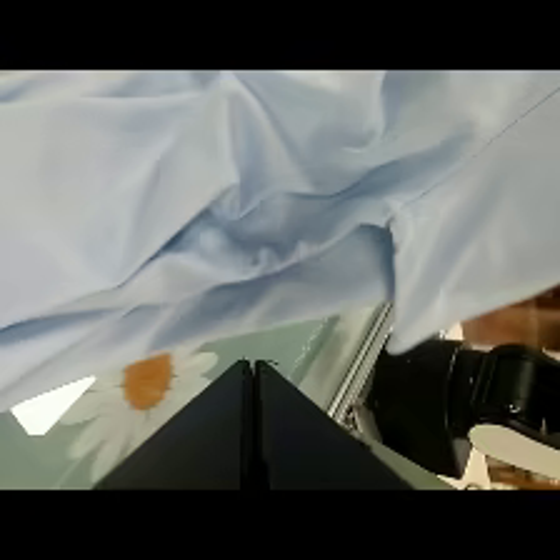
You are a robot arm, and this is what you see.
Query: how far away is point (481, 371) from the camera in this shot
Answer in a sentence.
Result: Its depth is about 52.2 centimeters.
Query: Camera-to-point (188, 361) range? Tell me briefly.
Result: Roughly 35.8 centimeters from the viewpoint.
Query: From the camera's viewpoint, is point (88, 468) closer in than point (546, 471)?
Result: yes
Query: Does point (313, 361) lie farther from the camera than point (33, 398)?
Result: yes
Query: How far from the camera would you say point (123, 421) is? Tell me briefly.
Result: 32.0 centimeters.
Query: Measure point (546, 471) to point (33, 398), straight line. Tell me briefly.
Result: Approximately 41.4 centimeters.
